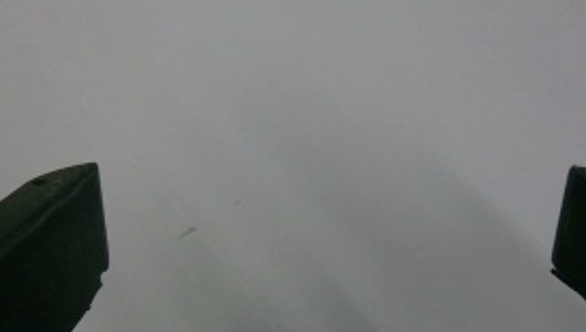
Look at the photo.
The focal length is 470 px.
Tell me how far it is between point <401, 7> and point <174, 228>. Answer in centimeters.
About 14.1 centimeters, straight-line.

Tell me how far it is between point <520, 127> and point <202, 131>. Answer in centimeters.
About 12.5 centimeters, straight-line.

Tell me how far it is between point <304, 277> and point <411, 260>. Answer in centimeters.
About 3.6 centimeters, straight-line.

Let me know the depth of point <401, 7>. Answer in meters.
That's 0.213 meters.

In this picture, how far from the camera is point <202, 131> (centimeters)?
17.7 centimeters, roughly.

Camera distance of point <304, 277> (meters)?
It's roughly 0.153 meters from the lens.

